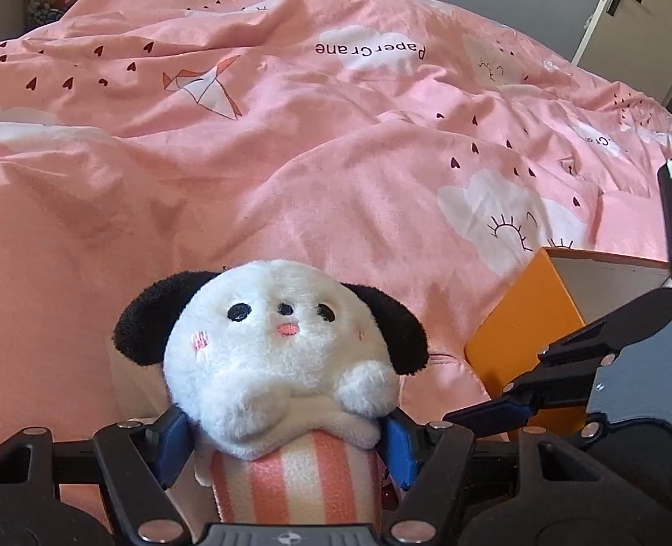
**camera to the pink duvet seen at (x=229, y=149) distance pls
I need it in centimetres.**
36.2 cm

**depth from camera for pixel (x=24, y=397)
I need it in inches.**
4.9 in

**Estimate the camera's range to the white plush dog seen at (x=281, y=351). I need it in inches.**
4.7 in

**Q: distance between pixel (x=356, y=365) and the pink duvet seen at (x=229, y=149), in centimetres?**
29.1 cm

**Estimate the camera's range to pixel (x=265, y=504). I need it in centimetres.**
10.3 cm

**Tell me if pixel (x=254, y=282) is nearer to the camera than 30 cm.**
yes

